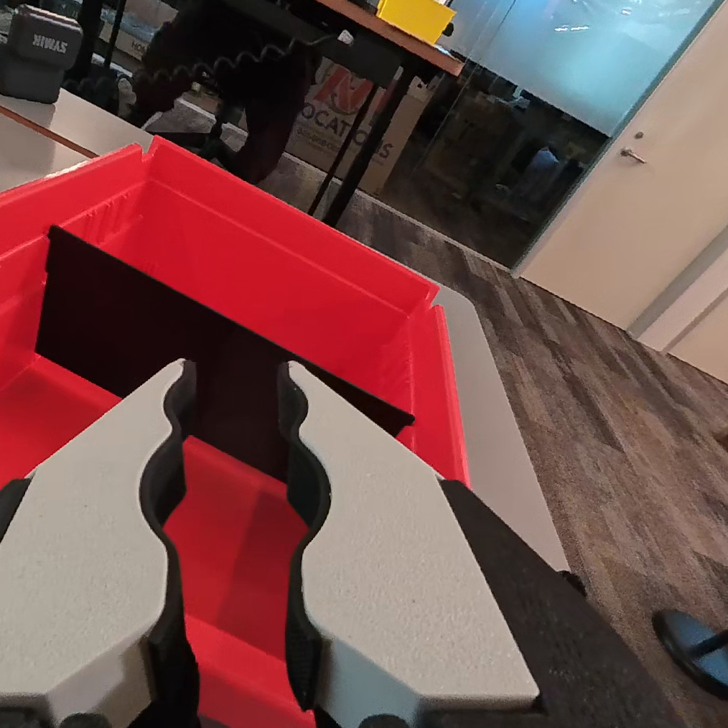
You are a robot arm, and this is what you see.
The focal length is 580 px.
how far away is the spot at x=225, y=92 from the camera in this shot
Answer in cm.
Roughly 188.3cm
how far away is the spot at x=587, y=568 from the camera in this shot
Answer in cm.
Roughly 176.7cm
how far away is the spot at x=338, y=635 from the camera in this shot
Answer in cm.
Roughly 6.8cm
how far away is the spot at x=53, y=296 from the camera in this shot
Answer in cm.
Roughly 26.8cm
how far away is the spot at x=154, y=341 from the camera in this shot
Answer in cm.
Roughly 28.0cm
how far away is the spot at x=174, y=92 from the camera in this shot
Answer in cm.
Roughly 185.8cm
